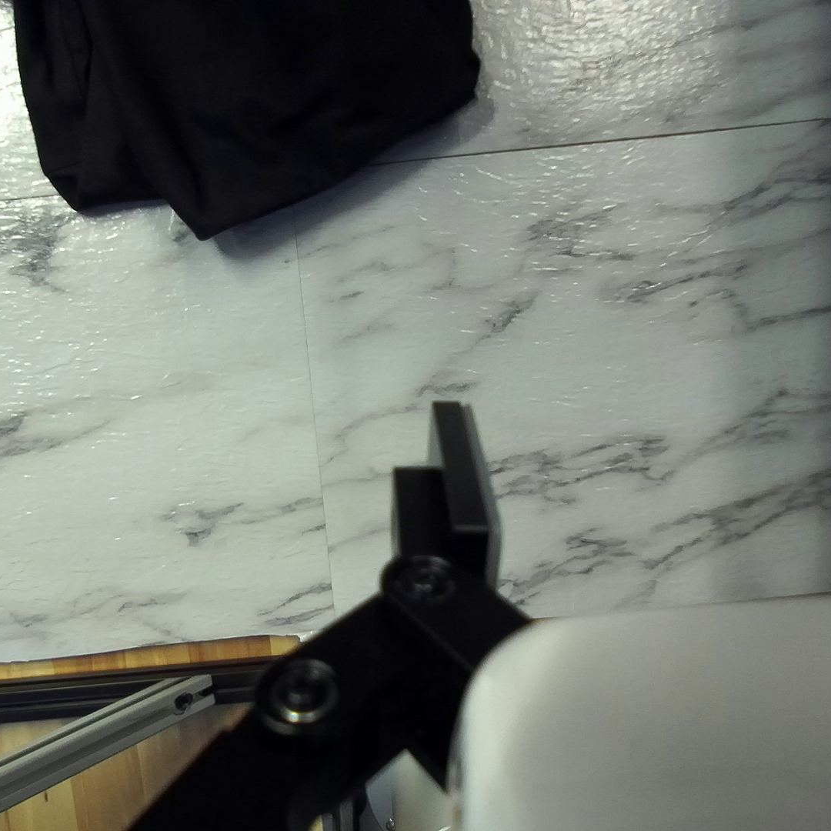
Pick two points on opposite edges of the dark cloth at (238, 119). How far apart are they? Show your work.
True size: about 22.3 cm
Edge pixels: (31, 119), (438, 119)
Size in pixels = 438 - 31 = 407 px
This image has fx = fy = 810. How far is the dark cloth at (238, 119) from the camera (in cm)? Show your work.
Depth = focal length * true size / size in pixels = 810 * 22.3 / 407 = 44.4 cm
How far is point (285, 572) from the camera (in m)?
0.490
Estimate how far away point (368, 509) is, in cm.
48.5
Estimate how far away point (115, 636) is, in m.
0.496
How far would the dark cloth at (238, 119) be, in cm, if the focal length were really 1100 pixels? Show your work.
Depth = focal length * true size / size in pixels = 1100 * 22.3 / 407 = 60.3 cm
